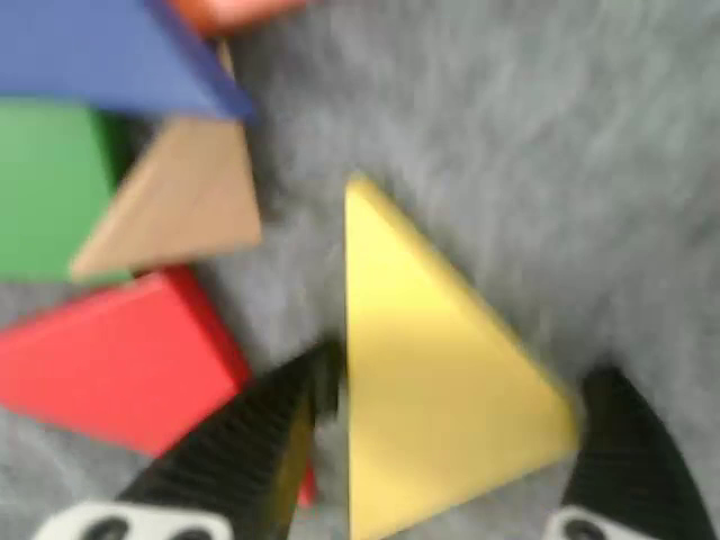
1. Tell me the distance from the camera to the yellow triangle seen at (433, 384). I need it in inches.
roughly 4.4 inches
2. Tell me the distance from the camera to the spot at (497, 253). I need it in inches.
roughly 4.0 inches
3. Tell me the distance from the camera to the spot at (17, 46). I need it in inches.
roughly 3.1 inches
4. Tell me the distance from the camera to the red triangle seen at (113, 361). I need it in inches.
roughly 4.6 inches
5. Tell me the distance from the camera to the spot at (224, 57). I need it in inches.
roughly 3.3 inches
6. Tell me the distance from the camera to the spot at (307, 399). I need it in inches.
roughly 4.1 inches
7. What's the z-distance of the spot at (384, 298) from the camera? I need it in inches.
roughly 4.1 inches
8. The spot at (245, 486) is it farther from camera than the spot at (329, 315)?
no
